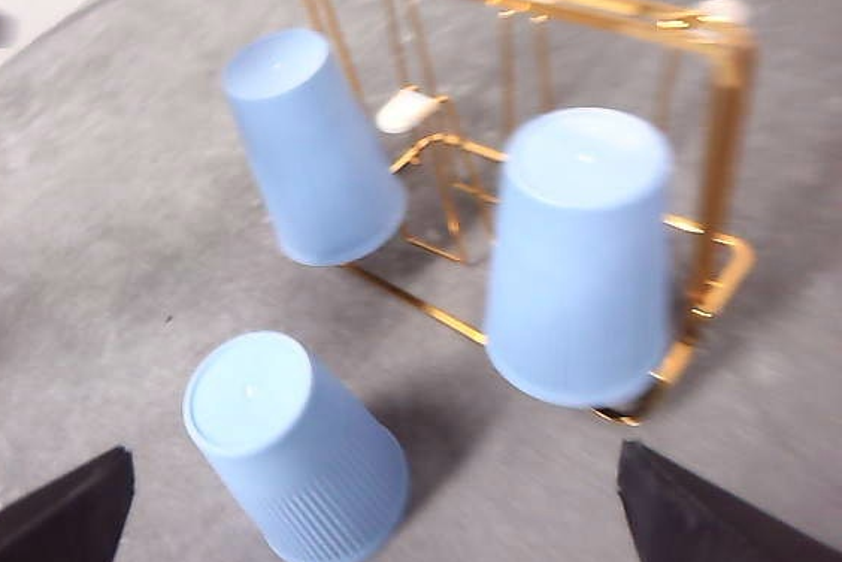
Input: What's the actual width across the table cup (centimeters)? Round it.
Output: 7
